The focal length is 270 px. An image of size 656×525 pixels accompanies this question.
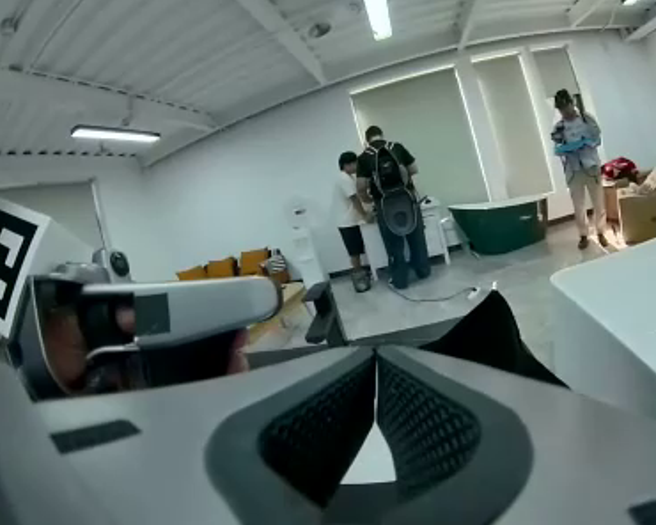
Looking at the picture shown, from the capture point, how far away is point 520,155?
293.6cm

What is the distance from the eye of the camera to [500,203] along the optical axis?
284.9 cm

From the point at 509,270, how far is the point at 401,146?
5.795 feet

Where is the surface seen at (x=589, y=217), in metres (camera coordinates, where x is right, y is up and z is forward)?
(3.332, 0.455, 2.406)

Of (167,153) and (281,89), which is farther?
(167,153)

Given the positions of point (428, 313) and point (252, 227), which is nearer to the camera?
point (428, 313)

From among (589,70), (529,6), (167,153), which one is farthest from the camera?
(167,153)

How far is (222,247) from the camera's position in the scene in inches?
175.81

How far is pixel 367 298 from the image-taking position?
9.712ft

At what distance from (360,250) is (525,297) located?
2.04m

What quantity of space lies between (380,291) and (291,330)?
3.490 feet

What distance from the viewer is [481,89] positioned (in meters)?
2.81

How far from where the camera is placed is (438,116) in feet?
10.24

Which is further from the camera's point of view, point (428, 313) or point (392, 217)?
point (392, 217)

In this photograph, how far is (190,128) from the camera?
3939mm

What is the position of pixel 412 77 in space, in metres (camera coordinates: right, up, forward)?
(1.119, 2.595, 3.044)

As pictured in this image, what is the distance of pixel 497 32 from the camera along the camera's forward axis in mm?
2216

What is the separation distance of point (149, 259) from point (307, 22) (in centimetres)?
457.0

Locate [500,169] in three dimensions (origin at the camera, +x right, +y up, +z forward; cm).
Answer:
(237.8, 124.5, 303.6)

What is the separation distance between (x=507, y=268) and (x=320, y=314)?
2564mm

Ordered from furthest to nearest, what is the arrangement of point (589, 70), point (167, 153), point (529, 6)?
point (167, 153) > point (589, 70) > point (529, 6)

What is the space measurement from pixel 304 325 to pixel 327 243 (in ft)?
4.89

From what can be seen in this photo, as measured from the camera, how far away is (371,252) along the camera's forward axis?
3372 millimetres
